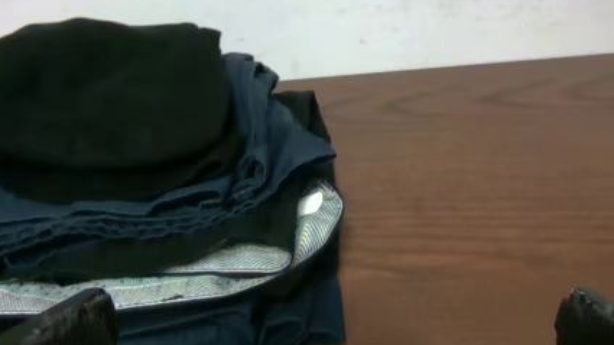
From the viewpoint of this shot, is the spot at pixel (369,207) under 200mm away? No
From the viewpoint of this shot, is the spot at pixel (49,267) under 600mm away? Yes
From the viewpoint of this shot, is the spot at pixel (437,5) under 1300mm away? Yes
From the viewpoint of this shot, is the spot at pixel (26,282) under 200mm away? No
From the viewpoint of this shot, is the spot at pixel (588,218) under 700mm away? Yes
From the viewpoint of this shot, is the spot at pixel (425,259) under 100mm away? No
